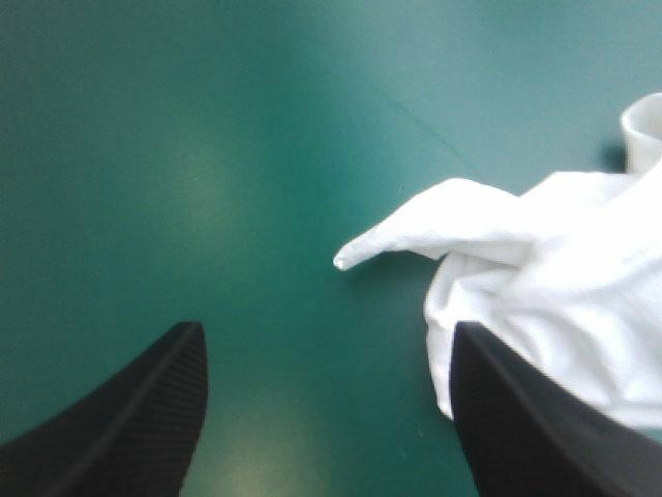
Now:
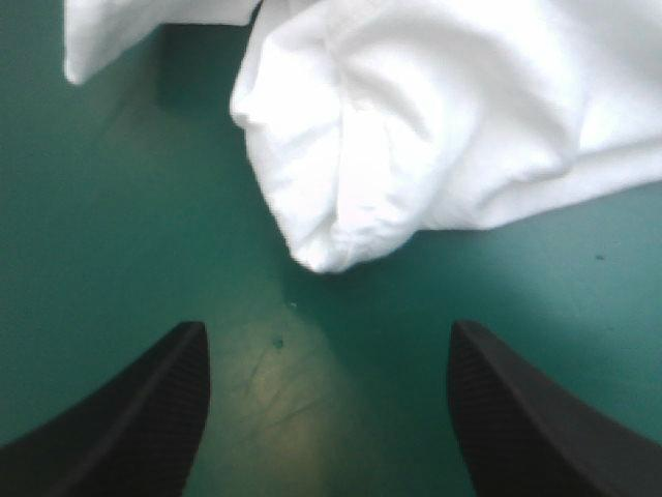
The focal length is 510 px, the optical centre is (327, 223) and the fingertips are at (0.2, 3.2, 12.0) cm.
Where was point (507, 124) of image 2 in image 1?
[585, 373]
